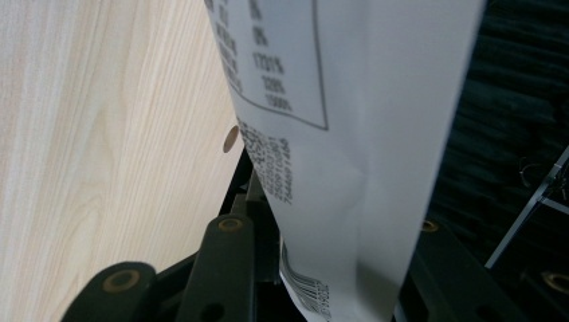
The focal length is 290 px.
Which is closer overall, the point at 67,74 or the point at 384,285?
the point at 384,285

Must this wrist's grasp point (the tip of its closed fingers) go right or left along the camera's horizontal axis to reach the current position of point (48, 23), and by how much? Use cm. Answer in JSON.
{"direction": "left", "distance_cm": 12.9}

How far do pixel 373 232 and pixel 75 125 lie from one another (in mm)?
204

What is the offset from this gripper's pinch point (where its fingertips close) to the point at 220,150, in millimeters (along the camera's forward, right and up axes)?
(344, -108, 22)

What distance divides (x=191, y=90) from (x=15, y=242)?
18.7 cm

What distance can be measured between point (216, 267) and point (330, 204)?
0.03 meters

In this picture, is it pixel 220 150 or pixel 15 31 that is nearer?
pixel 15 31

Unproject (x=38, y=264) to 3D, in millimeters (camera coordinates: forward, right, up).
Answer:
(211, -179, -76)

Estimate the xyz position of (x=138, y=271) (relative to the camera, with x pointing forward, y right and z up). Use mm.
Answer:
(62, -31, -24)

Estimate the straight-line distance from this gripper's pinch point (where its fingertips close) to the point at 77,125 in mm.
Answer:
167

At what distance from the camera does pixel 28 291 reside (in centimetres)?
21.4

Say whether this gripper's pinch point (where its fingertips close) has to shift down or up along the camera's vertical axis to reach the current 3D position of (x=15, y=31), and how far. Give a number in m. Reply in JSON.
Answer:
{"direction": "up", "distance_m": 0.067}

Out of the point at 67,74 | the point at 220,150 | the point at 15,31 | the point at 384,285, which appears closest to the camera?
the point at 384,285

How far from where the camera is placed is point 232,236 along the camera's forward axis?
0.233ft

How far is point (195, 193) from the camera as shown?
43.5 centimetres

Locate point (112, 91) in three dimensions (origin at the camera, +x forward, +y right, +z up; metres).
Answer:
(0.205, -0.122, 0.049)

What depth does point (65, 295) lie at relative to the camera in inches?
10.01

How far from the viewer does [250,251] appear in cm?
6.6

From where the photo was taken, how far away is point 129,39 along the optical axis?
0.654ft

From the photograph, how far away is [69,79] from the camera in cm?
17.1

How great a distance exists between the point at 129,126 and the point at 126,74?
46 millimetres

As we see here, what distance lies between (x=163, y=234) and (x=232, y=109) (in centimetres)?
19.7

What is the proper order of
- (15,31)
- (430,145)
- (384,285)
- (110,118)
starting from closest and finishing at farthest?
(430,145), (384,285), (15,31), (110,118)

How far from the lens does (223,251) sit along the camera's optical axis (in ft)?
0.21

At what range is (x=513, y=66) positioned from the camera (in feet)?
3.77

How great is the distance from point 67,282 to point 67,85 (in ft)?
0.59

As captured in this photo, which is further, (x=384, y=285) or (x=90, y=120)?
(x=90, y=120)
